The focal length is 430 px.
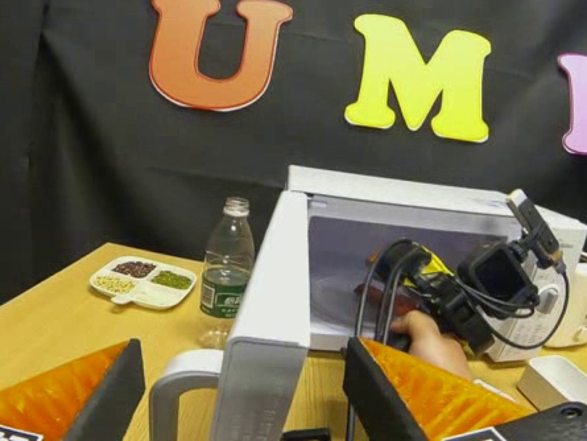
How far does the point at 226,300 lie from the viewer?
19.51 inches

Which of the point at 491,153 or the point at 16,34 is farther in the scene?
the point at 491,153

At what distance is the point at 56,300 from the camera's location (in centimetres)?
52.8

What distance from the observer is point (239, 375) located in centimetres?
14.6

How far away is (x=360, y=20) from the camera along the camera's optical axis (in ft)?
2.73

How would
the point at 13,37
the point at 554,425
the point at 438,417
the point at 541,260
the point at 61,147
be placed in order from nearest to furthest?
1. the point at 554,425
2. the point at 438,417
3. the point at 541,260
4. the point at 13,37
5. the point at 61,147

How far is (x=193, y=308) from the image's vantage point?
0.61 metres

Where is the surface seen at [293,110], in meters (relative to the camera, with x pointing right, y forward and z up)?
(0.002, 0.859, 0.262)

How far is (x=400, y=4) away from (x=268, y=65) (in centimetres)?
35.9

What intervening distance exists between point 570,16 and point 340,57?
657 millimetres

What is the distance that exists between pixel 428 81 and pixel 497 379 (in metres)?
0.71

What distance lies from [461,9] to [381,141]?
427 mm

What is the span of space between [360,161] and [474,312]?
1.949 ft

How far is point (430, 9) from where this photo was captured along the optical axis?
32.90 inches

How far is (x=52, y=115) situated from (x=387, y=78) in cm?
74.8

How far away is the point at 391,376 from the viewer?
12.6 centimetres

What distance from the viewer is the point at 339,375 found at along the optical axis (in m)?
0.49

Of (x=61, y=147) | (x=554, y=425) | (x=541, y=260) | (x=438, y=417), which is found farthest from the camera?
(x=61, y=147)

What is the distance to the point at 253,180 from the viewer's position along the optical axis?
0.88 meters

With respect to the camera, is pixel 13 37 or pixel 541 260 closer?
pixel 541 260

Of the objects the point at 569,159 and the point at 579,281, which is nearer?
the point at 579,281

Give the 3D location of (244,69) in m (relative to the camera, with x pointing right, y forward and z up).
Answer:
(-0.100, 0.829, 0.359)

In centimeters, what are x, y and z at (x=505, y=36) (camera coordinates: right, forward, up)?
(52.9, 83.7, 47.9)
